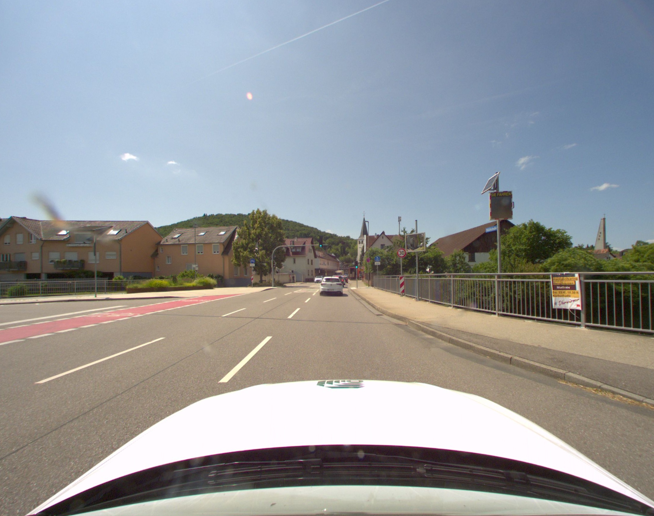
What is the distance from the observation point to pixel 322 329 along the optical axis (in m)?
7.77

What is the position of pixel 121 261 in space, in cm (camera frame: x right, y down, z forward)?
(-2843, 55, 4049)

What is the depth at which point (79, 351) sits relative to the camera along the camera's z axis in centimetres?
597

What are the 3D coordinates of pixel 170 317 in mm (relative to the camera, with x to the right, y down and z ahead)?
(-5758, 2191, 10560)

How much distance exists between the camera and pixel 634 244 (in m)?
36.5

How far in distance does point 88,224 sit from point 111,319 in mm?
43790

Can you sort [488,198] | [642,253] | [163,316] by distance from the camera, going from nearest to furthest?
1. [488,198]
2. [163,316]
3. [642,253]

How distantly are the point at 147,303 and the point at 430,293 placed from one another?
15.1 m

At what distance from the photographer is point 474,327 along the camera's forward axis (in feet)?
22.3

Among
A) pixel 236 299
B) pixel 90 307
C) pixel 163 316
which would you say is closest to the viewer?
pixel 163 316

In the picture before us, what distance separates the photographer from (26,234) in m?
41.1

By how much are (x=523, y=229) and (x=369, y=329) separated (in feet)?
97.9

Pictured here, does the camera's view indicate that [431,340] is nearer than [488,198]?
Yes

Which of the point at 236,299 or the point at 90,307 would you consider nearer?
the point at 90,307

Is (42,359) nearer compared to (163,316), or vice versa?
(42,359)

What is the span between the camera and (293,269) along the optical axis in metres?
74.3

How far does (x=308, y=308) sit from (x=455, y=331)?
7.59 meters

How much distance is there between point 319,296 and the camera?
817 inches

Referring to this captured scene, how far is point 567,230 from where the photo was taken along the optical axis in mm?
27740

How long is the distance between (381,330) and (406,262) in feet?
89.3

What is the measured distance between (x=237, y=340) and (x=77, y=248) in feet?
153

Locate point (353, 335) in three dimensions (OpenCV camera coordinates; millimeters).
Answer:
(680, 1923, 6993)

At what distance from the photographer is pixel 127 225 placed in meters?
43.5
